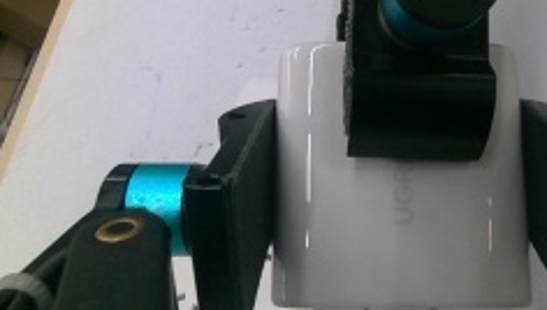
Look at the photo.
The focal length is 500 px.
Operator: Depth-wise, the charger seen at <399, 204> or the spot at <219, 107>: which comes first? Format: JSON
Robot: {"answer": "charger seen at <399, 204>"}
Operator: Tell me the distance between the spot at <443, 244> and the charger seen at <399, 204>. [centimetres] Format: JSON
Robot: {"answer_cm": 0.9}
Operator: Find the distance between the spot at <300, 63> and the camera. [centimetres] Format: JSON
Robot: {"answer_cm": 8.8}
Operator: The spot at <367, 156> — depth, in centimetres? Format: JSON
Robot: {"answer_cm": 8.0}
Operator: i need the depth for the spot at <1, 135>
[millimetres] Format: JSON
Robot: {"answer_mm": 1850}
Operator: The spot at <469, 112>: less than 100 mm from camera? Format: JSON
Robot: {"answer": true}
